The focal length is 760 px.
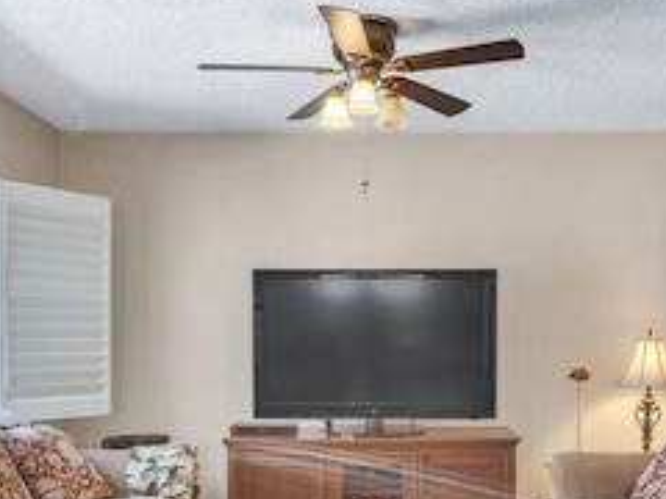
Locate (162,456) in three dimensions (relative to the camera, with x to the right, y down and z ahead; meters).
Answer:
(-0.81, 1.01, 3.59)

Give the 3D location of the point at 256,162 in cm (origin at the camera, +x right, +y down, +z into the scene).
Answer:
(-44, -49, 470)

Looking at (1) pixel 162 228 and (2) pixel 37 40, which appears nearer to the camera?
(2) pixel 37 40

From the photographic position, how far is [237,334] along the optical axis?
181 inches

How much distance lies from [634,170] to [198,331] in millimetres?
2809

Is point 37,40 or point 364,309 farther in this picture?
point 364,309

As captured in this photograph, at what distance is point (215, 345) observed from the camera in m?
4.59

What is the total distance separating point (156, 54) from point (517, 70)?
1.62 meters

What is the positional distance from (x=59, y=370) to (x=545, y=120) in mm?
3035

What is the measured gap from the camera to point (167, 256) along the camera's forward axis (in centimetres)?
467

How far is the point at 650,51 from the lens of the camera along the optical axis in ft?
11.1

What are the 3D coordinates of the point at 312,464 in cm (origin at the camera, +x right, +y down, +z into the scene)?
(-11, 116, 392)

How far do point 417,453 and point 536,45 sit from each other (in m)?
2.08

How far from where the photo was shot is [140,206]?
185 inches

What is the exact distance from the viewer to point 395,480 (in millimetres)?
3940

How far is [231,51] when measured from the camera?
135 inches

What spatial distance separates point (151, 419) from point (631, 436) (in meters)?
2.91

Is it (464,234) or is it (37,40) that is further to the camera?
(464,234)

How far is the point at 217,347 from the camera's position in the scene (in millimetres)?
4587

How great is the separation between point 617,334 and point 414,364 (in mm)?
1277

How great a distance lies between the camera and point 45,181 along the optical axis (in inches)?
182
